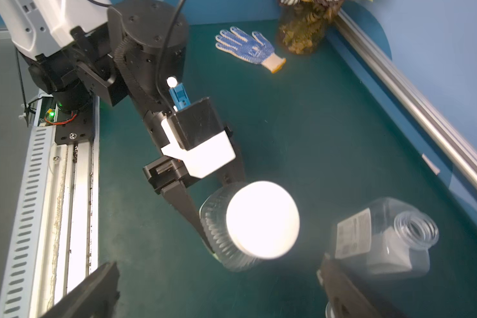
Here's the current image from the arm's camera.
- What does the white cap seen at <263, 221> measure across? Reply in plain English.
- That'd be about 3.9 centimetres.
- What depth does the camera see the white cap seen at <263, 221> at? Reply in plain English.
- 11.4 centimetres, roughly.
